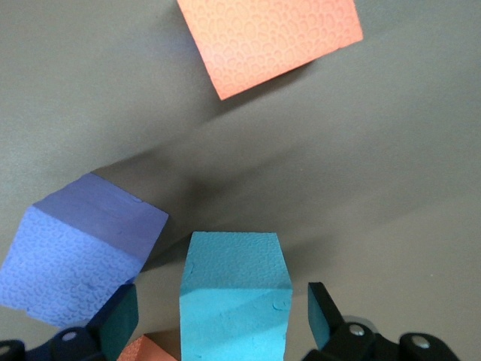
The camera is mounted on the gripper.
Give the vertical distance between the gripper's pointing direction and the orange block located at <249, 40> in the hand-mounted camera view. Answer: up 11.8 centimeters
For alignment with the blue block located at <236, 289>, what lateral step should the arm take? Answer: right 0.8 centimeters
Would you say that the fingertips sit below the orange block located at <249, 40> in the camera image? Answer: yes
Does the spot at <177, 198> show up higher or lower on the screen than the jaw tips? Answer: higher
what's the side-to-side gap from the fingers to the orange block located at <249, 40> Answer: right 1.3 centimeters
